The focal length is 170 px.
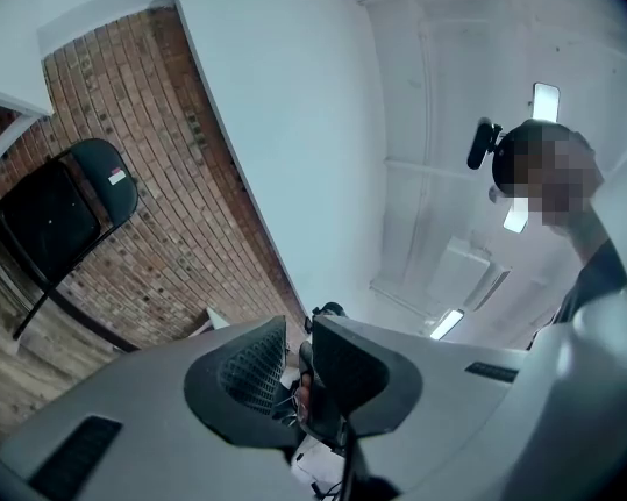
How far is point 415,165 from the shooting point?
160.0 cm

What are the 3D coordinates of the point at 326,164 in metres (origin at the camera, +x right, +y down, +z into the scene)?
(0.102, -0.630, 1.195)

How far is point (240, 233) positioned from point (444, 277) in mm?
2212

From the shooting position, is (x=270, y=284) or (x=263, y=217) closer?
(x=263, y=217)

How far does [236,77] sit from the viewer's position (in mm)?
546

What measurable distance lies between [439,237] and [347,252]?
1.225 meters

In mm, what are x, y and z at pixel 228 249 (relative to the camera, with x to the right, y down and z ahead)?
(-569, 0, 1102)

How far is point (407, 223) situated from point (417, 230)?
5.94 inches

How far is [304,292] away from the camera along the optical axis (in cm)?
173.7

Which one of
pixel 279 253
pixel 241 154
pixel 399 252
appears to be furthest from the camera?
pixel 399 252

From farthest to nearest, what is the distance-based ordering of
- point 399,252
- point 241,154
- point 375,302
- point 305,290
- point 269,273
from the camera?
point 375,302
point 399,252
point 305,290
point 269,273
point 241,154

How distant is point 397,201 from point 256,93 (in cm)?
196.0

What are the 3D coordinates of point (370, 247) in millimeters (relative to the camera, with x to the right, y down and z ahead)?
(791, -41, 2402)

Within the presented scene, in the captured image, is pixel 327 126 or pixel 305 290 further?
pixel 305 290

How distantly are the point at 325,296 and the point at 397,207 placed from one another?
1.446 metres

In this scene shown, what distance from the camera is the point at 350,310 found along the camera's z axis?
3.047m

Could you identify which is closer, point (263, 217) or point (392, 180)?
point (263, 217)

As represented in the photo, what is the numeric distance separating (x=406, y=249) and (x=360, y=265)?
2.455 feet

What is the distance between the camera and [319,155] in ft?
3.659

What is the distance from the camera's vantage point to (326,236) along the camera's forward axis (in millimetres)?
1575

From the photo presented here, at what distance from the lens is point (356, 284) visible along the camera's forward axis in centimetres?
264.5

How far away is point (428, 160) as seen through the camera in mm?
1503

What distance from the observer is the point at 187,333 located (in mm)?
1119
